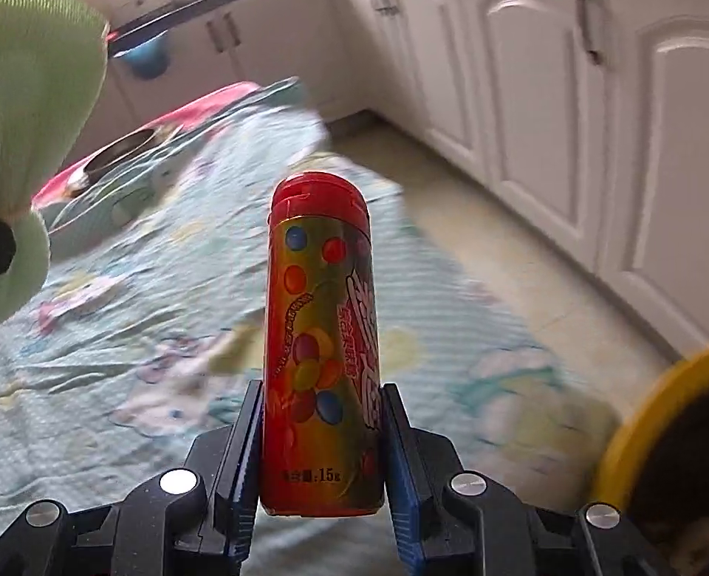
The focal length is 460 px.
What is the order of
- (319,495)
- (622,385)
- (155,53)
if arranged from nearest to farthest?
(319,495) → (622,385) → (155,53)

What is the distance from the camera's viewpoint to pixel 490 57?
0.811 metres

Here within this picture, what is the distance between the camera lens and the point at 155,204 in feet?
1.432

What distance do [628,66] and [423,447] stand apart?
64.9 centimetres

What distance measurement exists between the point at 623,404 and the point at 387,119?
1272mm

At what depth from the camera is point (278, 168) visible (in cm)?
40.7

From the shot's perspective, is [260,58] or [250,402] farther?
[260,58]

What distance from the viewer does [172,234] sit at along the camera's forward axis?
1.239ft

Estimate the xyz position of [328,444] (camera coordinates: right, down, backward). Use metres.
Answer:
(-0.005, 0.033, -0.092)

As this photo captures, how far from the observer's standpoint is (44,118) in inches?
4.07

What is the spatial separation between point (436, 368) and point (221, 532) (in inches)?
6.39

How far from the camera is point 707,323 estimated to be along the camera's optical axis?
0.543 metres

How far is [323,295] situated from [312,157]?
1.049 feet

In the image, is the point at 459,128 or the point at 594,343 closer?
the point at 594,343

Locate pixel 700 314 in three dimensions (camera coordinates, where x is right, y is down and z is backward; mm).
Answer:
(543, 41, -555)

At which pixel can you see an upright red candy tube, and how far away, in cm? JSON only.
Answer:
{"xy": [320, 345], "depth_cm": 10.2}

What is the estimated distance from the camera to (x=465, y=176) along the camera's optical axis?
1343 mm

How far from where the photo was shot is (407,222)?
0.305 metres
